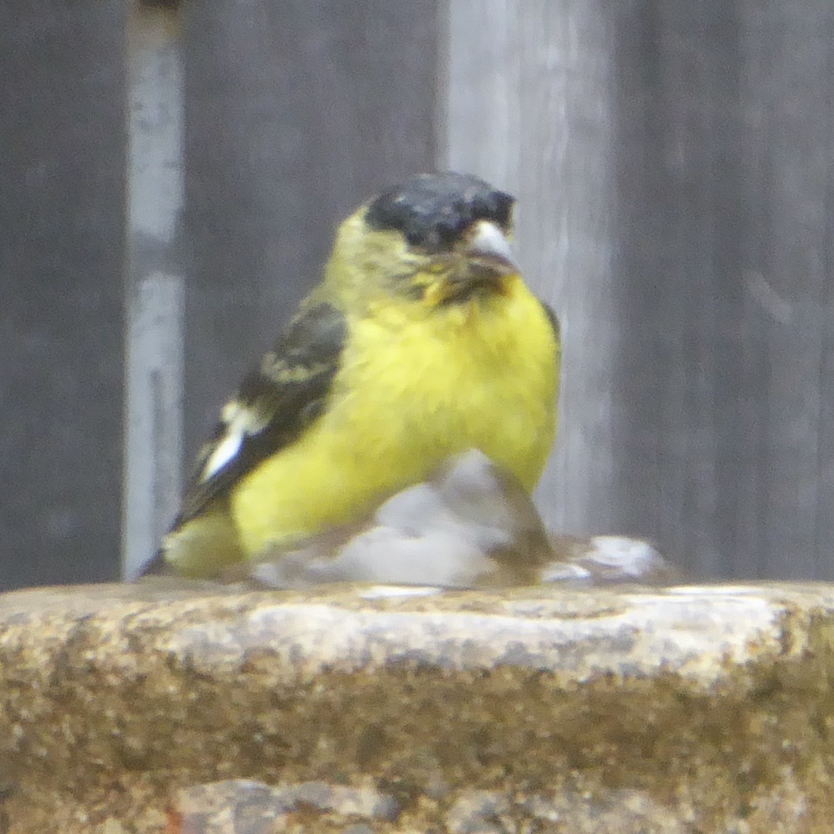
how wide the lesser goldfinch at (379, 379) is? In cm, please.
4.6 cm
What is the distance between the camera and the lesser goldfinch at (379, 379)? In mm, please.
374 mm
